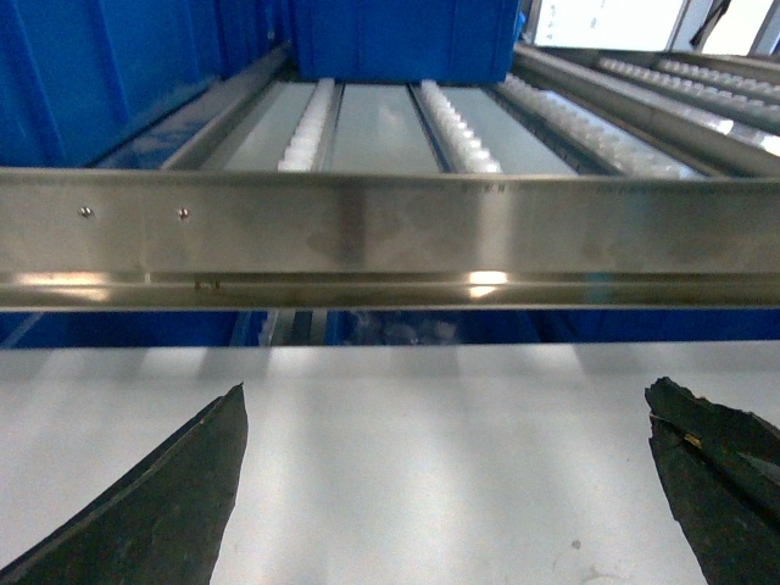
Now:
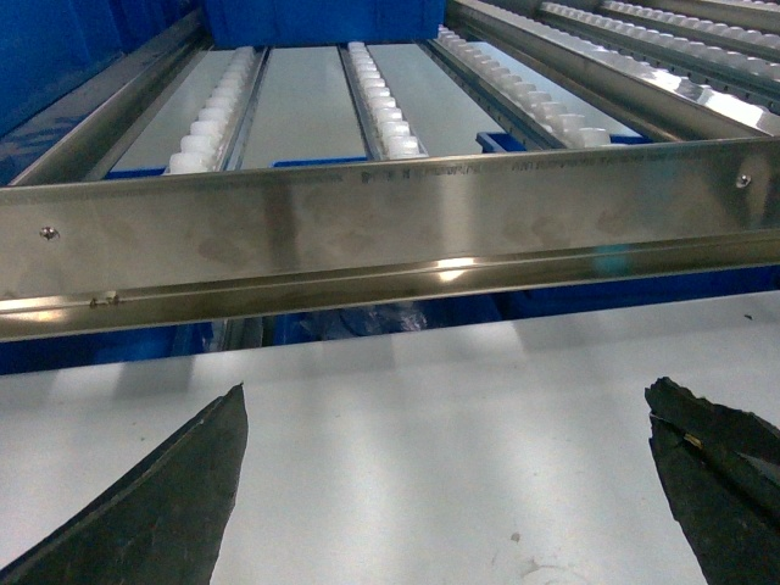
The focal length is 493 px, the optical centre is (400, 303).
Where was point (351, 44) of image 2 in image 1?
[424, 83]
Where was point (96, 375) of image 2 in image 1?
[181, 357]
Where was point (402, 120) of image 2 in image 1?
[482, 147]
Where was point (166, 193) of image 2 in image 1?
[284, 186]
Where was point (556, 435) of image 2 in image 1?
[615, 454]
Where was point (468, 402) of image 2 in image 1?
[529, 415]
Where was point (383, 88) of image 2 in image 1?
[459, 121]
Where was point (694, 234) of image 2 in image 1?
[763, 269]
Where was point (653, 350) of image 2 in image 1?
[712, 384]
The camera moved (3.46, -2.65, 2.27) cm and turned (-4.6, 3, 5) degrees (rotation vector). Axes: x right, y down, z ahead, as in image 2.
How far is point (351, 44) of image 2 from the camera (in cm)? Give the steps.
Same point in image 1: (424, 83)
Lens distortion: small
Corrected for the turn = (424, 83) rotated by (4.6, -3, -5) degrees = (377, 34)
Shift in x = 377 − 351 = 26 px
Pixels from centre = 377 − 400 = -23 px
Depth = (focal length × move right − pixels from centre × move ahead) ÷ shift = (493 × 3.46 − (-23) × 2.27) ÷ 26 = (1705.78 − (-52.21)) ÷ 26 = 1757.99 ÷ 26 = 67.6 cm
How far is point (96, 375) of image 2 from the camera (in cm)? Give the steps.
Same point in image 1: (181, 357)
Lens distortion: small
Corrected for the turn = (181, 357) rotated by (4.6, -3, -5) degrees = (155, 338)
Shift in x = 155 − 96 = 59 px
Pixels from centre = 155 − 400 = -245 px
Depth = (focal length × move right − pixels from centre × move ahead) ÷ shift = (493 × 3.46 − (-245) × 2.27) ÷ 59 = (1705.78 − (-556.15)) ÷ 59 = 2261.93 ÷ 59 = 38.3 cm
